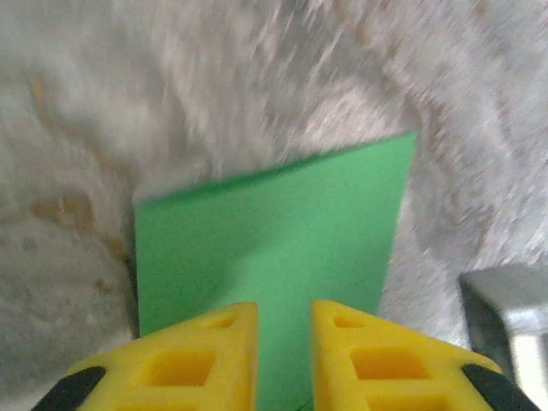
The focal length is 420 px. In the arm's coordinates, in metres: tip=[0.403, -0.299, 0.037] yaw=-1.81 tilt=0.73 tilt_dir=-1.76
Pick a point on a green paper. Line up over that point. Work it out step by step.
Green paper: pixel (293, 235)
Where the gripper would land: (232, 283)
Gap right in the image ≈ 0.020 m
Gap up in the image ≈ 0.005 m
Image right, in the arm's axes = (cos(yaw), sin(yaw)) = (cos(-1.81), sin(-1.81)) = (-0.237, -0.972)
Image up, in the arm's axes = (-sin(yaw), cos(yaw)) = (0.972, -0.237)
Move = gap right × image right + gap up × image up = 0.020 × (-0.237, -0.972) + 0.005 × (0.972, -0.237) = (0.000, -0.021) m
Target = tip + move = (0.403, -0.299) + (0.000, -0.021) = (0.403, -0.320) m
Length of the move = √(0.000² + (-0.021)²) = 0.021 m
Lined up already (within 0.02 m)? 0.021 ≥ 0.02, so no
